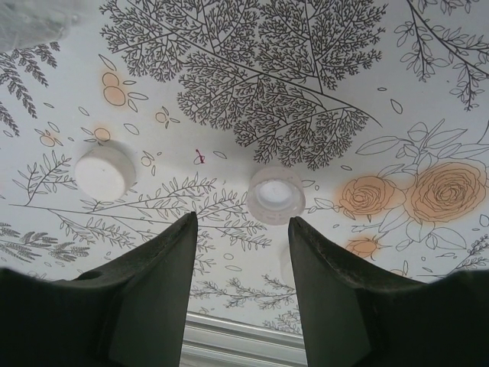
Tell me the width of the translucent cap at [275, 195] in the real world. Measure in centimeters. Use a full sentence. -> Width-wise, the translucent cap at [275, 195] comes in at 3.0 centimeters.
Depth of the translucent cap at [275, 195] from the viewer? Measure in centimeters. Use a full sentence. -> The translucent cap at [275, 195] appears at a camera distance of 15.8 centimeters.
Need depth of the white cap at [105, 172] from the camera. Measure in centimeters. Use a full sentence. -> The camera is separated from the white cap at [105, 172] by 15.9 centimeters.
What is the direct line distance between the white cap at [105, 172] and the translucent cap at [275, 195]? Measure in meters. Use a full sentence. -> The distance from the white cap at [105, 172] to the translucent cap at [275, 195] is 0.091 meters.
